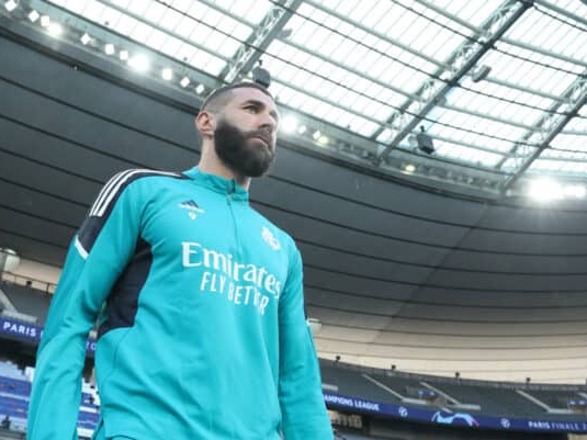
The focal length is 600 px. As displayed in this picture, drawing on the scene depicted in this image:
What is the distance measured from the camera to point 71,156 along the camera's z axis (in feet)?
60.1

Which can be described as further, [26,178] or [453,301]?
[453,301]

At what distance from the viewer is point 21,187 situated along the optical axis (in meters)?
18.9

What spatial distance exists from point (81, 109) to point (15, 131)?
208cm

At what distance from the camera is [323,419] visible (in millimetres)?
1633

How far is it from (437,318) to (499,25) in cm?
1390

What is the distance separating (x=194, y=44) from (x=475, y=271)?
14634mm

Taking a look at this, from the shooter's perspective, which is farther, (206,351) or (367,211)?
(367,211)

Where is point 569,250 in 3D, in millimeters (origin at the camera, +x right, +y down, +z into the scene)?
(11182, 1243, 24579)

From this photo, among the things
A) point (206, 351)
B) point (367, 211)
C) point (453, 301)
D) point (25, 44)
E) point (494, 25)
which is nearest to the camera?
point (206, 351)

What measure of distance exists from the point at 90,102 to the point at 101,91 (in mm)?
529

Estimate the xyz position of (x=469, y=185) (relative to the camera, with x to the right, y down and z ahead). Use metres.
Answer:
(6.40, -1.24, 22.08)

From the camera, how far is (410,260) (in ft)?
78.8

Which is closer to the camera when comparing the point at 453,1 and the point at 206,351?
the point at 206,351

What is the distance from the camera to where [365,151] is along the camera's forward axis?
20676 mm

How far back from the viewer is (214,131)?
1.84 m

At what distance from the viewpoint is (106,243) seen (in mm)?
1516

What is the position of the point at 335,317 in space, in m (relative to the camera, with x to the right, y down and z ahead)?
(1.86, 4.37, 26.96)

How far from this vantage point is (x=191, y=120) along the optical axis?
18069mm

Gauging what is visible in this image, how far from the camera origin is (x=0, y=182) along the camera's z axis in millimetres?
18625

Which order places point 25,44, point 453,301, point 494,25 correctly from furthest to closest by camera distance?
point 453,301, point 494,25, point 25,44

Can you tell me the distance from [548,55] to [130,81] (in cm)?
1309

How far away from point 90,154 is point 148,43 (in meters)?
3.89
